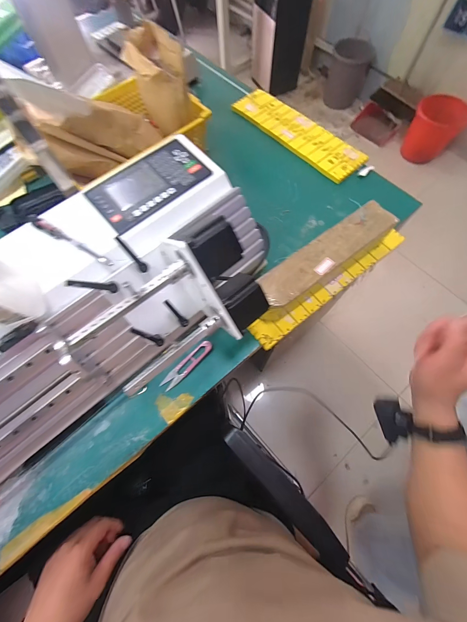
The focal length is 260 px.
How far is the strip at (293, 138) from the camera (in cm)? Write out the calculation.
Opposite edges: (240, 99), (354, 171)
Physical size ≈ 32.5 cm
Size in pixels = √((354 - 240)² + (171 - 99)²) = 135 px
Depth = focal length × physical size / size in pixels = 260 × 32.5 / 135 = 62.6 cm
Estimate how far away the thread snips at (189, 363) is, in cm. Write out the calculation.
Opposite edges: (164, 389), (212, 344)
Physical size ≈ 10.9 cm
Size in pixels = √((212 - 164)² + (389 - 344)²) = 66 px
Depth = focal length × physical size / size in pixels = 260 × 10.9 / 66 = 42.9 cm
